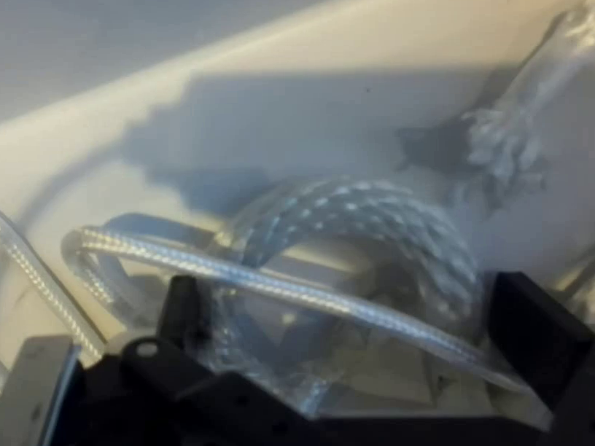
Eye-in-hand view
The surface at (135, 108) appears at a camera distance of 159 mm.
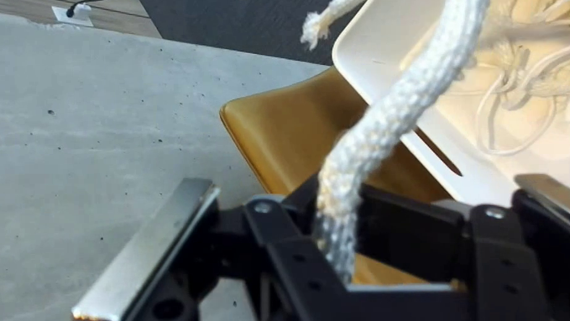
The surface at (295, 255) appears at a camera distance of 101 mm.
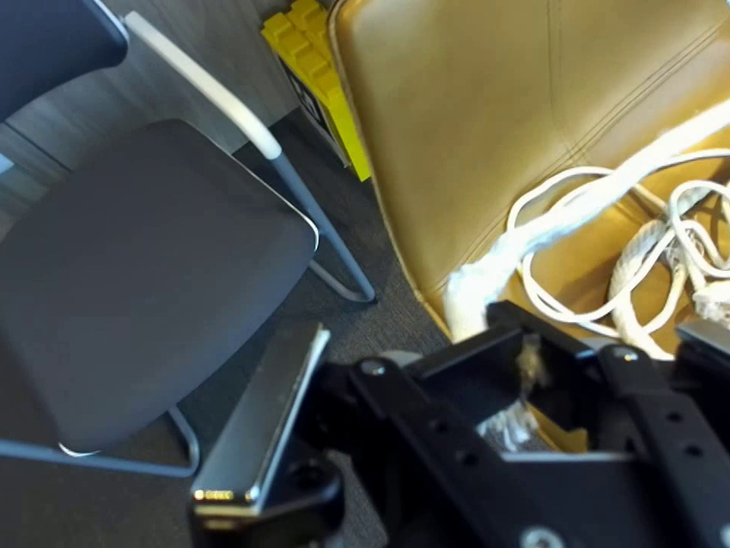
The yellow box near (312, 57) appears at a camera distance of 1287 mm.
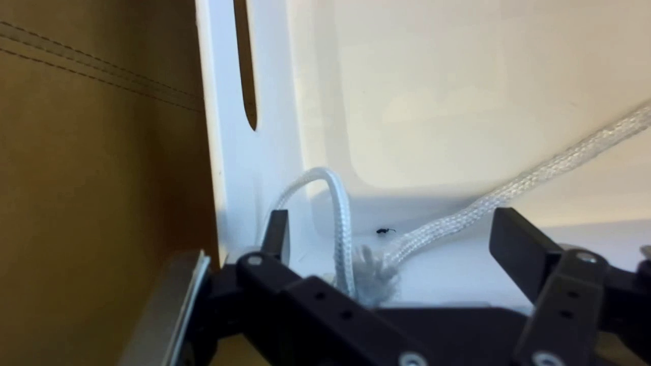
The slotted wall near (274, 87) appears at a camera distance of 270 mm.
